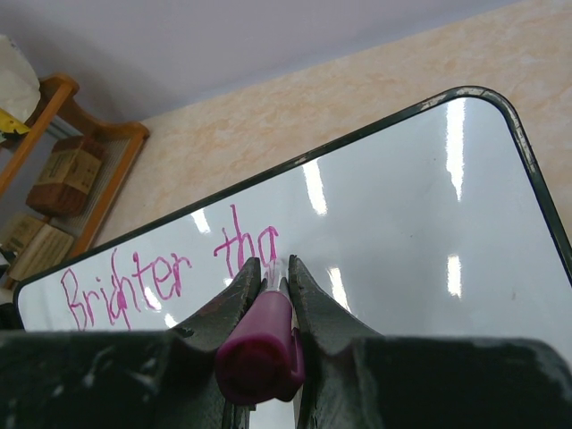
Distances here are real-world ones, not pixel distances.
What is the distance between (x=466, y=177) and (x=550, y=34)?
359 millimetres

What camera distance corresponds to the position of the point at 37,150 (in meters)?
0.73

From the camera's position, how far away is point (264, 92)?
0.60m

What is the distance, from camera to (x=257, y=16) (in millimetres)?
529

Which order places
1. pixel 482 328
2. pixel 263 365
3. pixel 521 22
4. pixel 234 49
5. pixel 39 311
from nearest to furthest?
pixel 263 365, pixel 482 328, pixel 39 311, pixel 521 22, pixel 234 49

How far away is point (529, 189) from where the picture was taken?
0.17m

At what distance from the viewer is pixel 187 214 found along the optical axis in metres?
0.24

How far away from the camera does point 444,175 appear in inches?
7.11

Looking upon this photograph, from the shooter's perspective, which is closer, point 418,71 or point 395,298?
point 395,298

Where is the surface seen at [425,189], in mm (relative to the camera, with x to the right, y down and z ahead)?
(74, -15, 184)

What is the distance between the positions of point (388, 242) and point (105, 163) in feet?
2.20

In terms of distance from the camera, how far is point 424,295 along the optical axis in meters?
0.19

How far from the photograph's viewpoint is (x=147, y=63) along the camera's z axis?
25.35 inches

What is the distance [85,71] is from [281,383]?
79.3 centimetres

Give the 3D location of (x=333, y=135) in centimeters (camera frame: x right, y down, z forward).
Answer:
(6.5, -11.1, 47.6)

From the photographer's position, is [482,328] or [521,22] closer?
[482,328]

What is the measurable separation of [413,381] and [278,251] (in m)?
0.19

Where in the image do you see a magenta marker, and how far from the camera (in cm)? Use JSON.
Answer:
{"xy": [261, 344], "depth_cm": 6.4}
